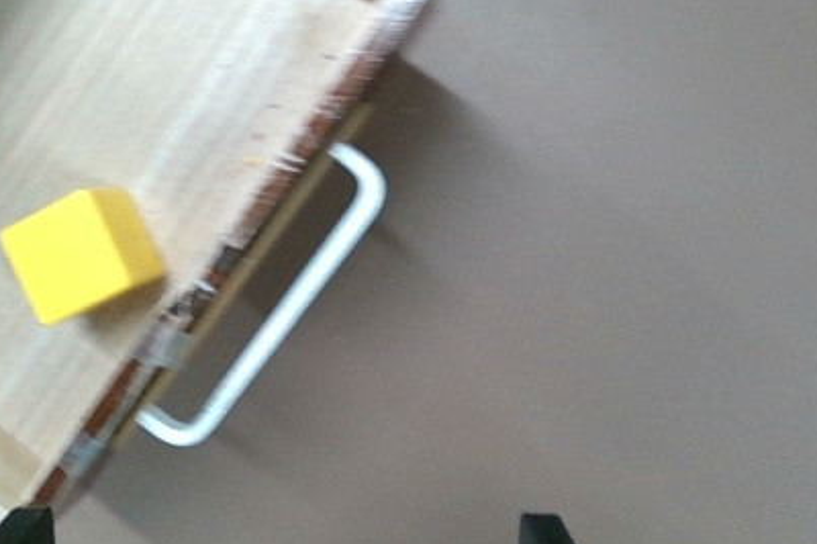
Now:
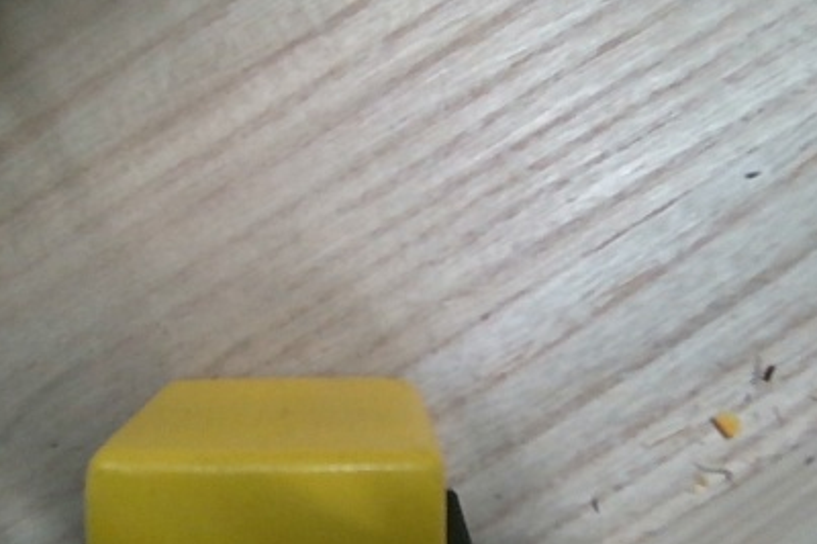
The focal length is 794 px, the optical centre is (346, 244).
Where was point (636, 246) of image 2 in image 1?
[192, 109]
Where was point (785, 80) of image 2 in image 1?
[220, 27]
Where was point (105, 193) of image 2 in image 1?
[8, 163]
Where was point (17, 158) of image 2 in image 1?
out of view
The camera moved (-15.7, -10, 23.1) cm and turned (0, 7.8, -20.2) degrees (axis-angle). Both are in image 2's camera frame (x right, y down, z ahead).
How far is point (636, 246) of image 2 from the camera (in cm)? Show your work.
Same point in image 1: (192, 109)
Lens distortion: small
Without the rotation = (192, 109) rotated by (0, -7.8, 20.2) degrees = (137, 39)
Parallax in x = 137 - 636 = -499 px
Pixels from centre = 137 - 346 = -209 px
Depth = (focal length × move right - pixels from centre × move ahead) / parallax = (794 × (-15.7) - (-209) × 23.1) / (-499) = (-12465.8 - (-4827.9)) / (-499) = -7637.9 / (-499) = 15.3 cm
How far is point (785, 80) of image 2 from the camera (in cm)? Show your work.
Same point in image 1: (220, 27)
Lens distortion: small
Without the rotation = (220, 27) rotated by (0, -7.8, 20.2) degrees = (194, -28)
Parallax in x = 194 - 785 = -591 px
Pixels from centre = 194 - 346 = -152 px
Depth = (focal length × move right - pixels from centre × move ahead) / parallax = (794 × (-15.7) - (-152) × 23.1) / (-591) = (-12465.8 - (-3511.2)) / (-591) = -8954.6 / (-591) = 15.2 cm
